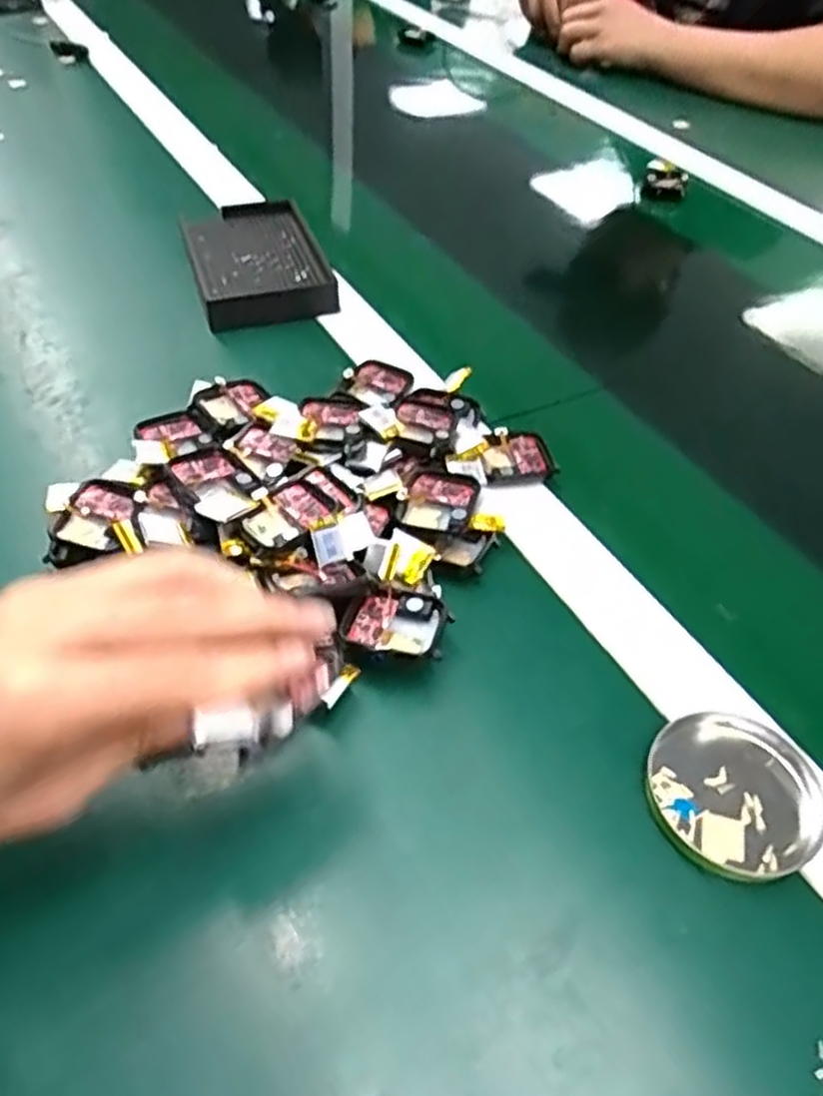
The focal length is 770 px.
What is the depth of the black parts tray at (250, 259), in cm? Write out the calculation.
Endpoints: (198, 292), (326, 259)
True span ≈ 9.7 cm
Span in the image = √((326 - 198)² + (292 - 259)²) = 132 px
Distance from the camera = focal length · true span / span in the image = 770 · 9.7 / 132 = 56.6 cm
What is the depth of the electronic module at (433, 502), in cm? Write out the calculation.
Endpoints: (400, 503), (477, 503)
True span ≈ 3.9 cm
Span in the image = 477 - 400 = 77 px
Distance from the camera = focal length · true span / span in the image = 770 · 3.9 / 77 = 39.0 cm
